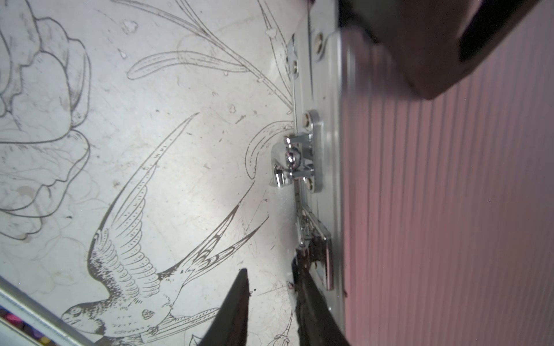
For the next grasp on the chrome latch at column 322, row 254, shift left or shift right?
right
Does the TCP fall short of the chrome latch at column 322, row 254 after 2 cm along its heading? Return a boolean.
False
